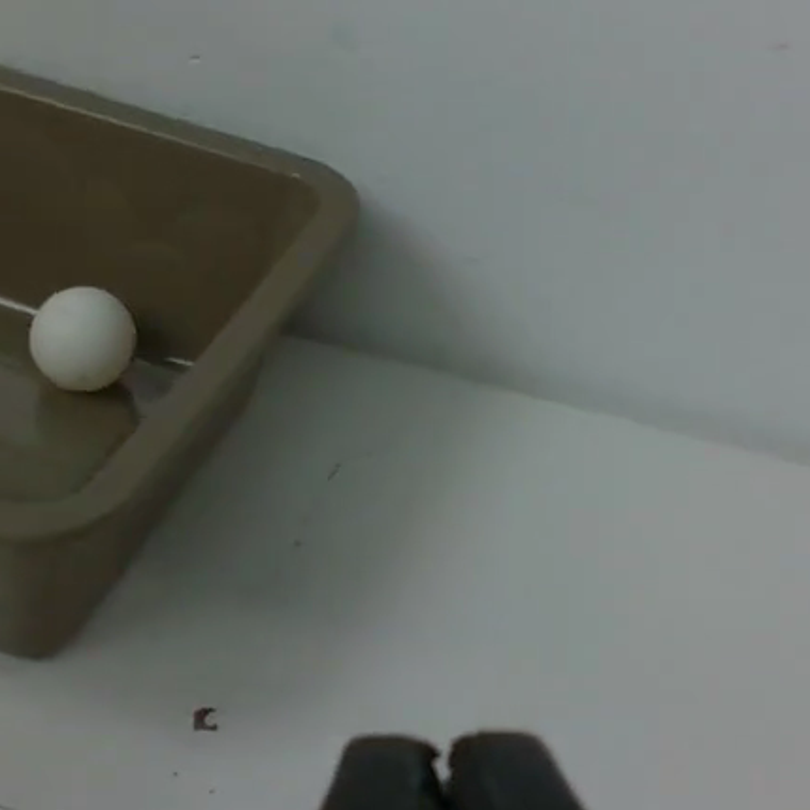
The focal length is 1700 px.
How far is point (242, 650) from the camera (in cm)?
56.7
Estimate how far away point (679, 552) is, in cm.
62.3
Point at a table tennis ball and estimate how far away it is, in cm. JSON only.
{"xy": [85, 319], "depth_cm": 64.0}
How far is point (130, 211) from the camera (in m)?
0.66
